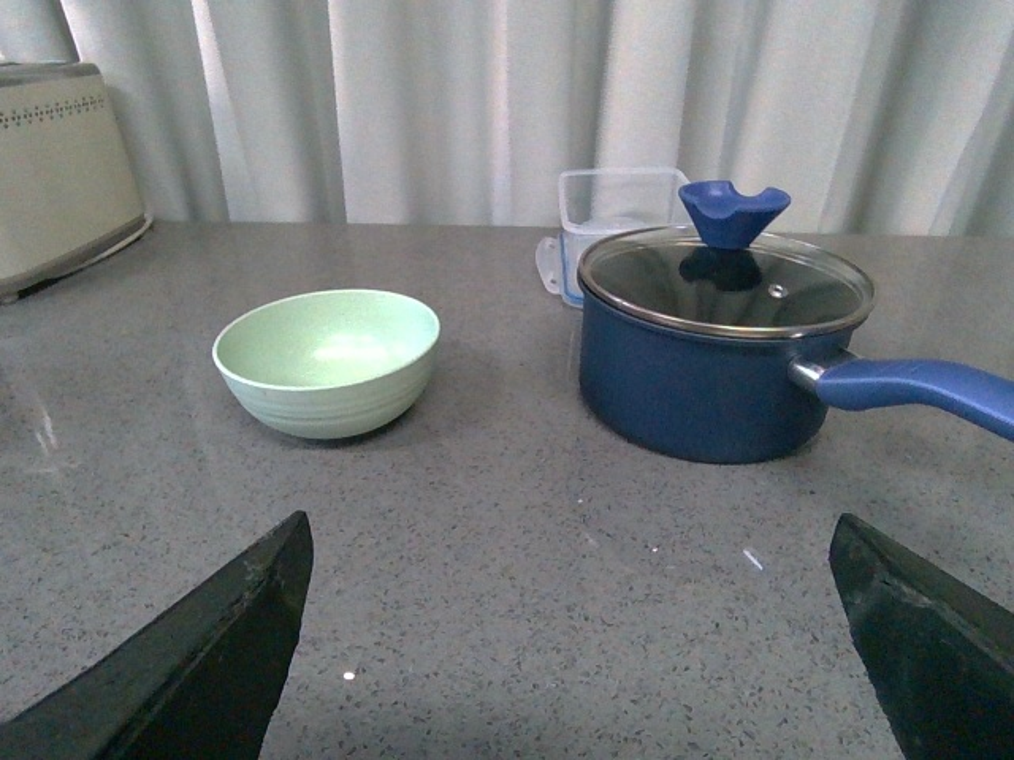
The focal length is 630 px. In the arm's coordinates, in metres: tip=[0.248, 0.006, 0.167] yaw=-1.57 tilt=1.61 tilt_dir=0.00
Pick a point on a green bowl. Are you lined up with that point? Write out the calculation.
Green bowl: at (328, 363)
Going straight down, the gripper lands: below the picture
Error right in the picture ≈ -0.137 m
Error up in the picture ≈ 0.318 m
Picture right, in the arm's axes = (cos(yaw), sin(yaw)) = (cos(-1.57), sin(-1.57)) = (0.001, -1.000)
Picture up, in the arm's axes = (-sin(yaw), cos(yaw)) = (1.000, 0.001)
Move = error right × picture right + error up × picture up = -0.137 × (0.001, -1.000) + 0.318 × (1.000, 0.001) = (0.318, 0.137) m
Target = tip + move = (0.248, 0.006) + (0.318, 0.137) = (0.566, 0.143) m
Length of the move = √(0.318² + 0.137²) = 0.346 m
Lined up (within 0.02 m)? 0.346 ≥ 0.02, so no
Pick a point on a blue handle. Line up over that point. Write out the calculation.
Blue handle: at (973, 395)
Going straight down, the gripper lands: below the picture
Error right in the picture ≈ 0.178 m
Error up in the picture ≈ 0.145 m
Picture right, in the arm's axes = (cos(yaw), sin(yaw)) = (cos(-1.57), sin(-1.57)) = (0.001, -1.000)
Picture up, in the arm's axes = (-sin(yaw), cos(yaw)) = (1.000, 0.001)
Move = error right × picture right + error up × picture up = 0.178 × (0.001, -1.000) + 0.145 × (1.000, 0.001) = (0.145, -0.178) m
Target = tip + move = (0.248, 0.006) + (0.145, -0.178) = (0.393, -0.172) m
Length of the move = √(0.145² + (-0.178)²) = 0.230 m
Lined up to begin with (within 0.02 m)? 0.230 ≥ 0.02, so no
